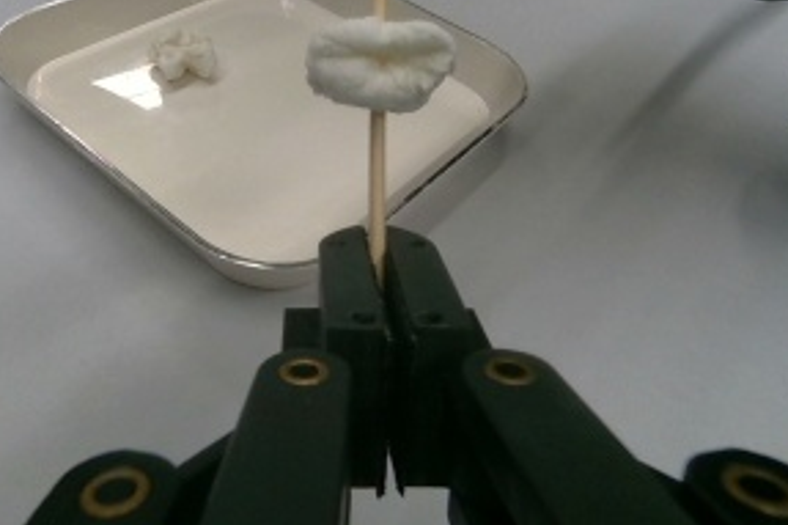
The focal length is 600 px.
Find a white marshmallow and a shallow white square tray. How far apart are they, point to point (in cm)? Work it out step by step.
White marshmallow: pixel (380, 61), depth ~ 9.8 cm
Shallow white square tray: pixel (234, 152), depth ~ 19.9 cm
Difference in the image plane ~ 3.7 cm
Depth difference = 19.9 - 9.8 = 10.1 cm
Distance = sqrt(difference in the image plane**2 + depth difference**2) = sqrt(3.7**2 + 10.1**2) = 10.8 cm
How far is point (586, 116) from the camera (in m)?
0.242
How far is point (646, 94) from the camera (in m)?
0.258
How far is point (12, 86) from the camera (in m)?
0.184
